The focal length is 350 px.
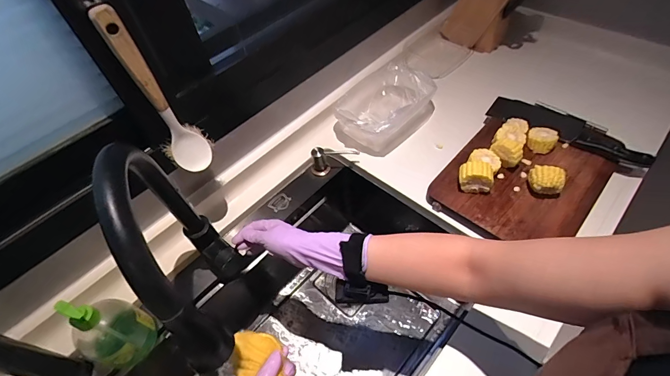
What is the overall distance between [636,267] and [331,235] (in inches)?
12.75

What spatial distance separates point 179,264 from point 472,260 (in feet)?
1.669

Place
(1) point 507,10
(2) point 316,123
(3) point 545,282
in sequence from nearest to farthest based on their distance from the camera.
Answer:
(3) point 545,282 < (2) point 316,123 < (1) point 507,10

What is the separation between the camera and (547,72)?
1062 millimetres

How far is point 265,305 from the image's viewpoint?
2.632 ft

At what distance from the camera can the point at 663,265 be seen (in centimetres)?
23.4

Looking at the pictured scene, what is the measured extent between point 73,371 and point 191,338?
1.073 feet

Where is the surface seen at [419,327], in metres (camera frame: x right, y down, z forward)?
(0.184, 0.303, 0.758)

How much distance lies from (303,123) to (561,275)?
0.585m

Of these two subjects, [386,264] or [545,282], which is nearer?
[545,282]

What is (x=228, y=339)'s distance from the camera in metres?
0.397

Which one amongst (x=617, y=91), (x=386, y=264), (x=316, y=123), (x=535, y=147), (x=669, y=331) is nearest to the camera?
(x=669, y=331)

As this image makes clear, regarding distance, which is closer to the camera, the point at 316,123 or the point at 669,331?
the point at 669,331

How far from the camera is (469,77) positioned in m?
1.078

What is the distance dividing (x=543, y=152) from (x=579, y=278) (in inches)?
19.34

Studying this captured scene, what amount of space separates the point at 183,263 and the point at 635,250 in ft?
2.086

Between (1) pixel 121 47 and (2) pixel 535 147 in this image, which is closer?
(1) pixel 121 47

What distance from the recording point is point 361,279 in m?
0.474

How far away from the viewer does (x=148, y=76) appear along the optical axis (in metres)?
0.462

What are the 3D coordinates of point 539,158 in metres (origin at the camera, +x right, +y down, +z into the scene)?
(0.407, -0.059, 0.695)

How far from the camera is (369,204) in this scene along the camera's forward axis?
0.936 metres

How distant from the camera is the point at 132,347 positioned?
1.772ft

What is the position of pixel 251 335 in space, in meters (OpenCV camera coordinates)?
(-0.107, 0.189, 0.447)
